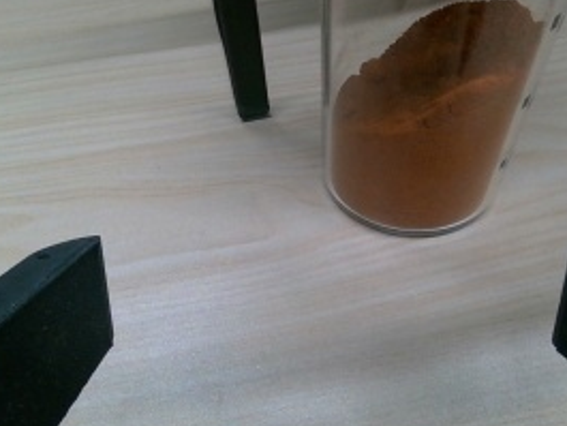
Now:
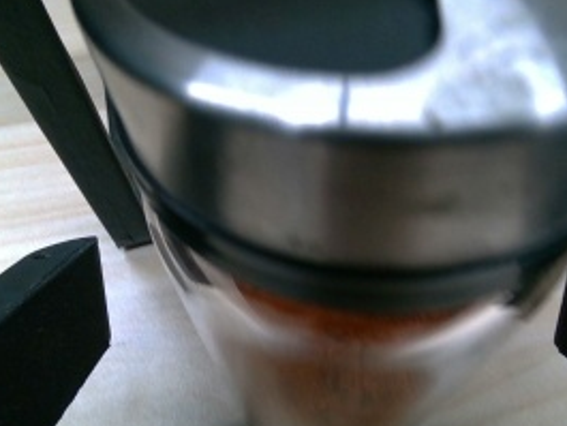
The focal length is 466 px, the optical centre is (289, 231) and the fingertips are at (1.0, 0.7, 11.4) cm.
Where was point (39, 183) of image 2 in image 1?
[173, 84]
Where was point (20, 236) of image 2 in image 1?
[161, 114]
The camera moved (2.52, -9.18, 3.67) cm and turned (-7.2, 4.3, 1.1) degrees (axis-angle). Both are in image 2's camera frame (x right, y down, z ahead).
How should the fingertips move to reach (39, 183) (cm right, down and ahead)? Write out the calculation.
Match in image 1: (173, 84)
Lens distortion: small
Without the rotation = (173, 84) rotated by (7.2, -4.3, -1.1) degrees = (125, 15)
Shift in y = 15 - 183 = -168 px
Pixels from centre = 15 - 231 = -216 px
Depth = (focal length * move down - pixels from centre * move ahead) / shift = (466 * (-9.18) - (-216) * 3.67) / (-168) = (-4277.88 - (-792.72)) / (-168) = -3485.16 / (-168) = 20.7 cm
Right of the camera = (x - centre x) * depth / focal length = (39 - 289) * 20.7 / 466 = -11.1 cm
Down from the camera = (y - centre y) * depth / focal length = (183 - 231) * 20.7 / 466 = -2.1 cm
From the fingertips = (right, down, depth) - fingertips = (-11.1, -2.1, 20.7) - (1.0, 0.7, 11.4) = (-12.1, -2.8, 9.3) cm
Is that point where the fingertips would close? no
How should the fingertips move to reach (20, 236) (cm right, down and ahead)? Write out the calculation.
Match in image 1: (161, 114)
Lens distortion: small
Without the rotation = (161, 114) rotated by (7.2, -4.3, -1.1) degrees = (113, 49)
Shift in y = 49 - 236 = -187 px
Pixels from centre = 49 - 231 = -182 px
Depth = (focal length * move down - pixels from centre * move ahead) / shift = (466 * (-9.18) - (-182) * 3.67) / (-187) = (-4277.88 - (-667.94)) / (-187) = -3609.94 / (-187) = 19.3 cm
Right of the camera = (x - centre x) * depth / focal length = (20 - 289) * 19.3 / 466 = -11.1 cm
Down from the camera = (y - centre y) * depth / focal length = (236 - 231) * 19.3 / 466 = 0.2 cm
From the fingertips = (right, down, depth) - fingertips = (-11.1, 0.2, 19.3) - (1.0, 0.7, 11.4) = (-12.1, -0.5, 7.9) cm
Is that point where the fingertips would close? no
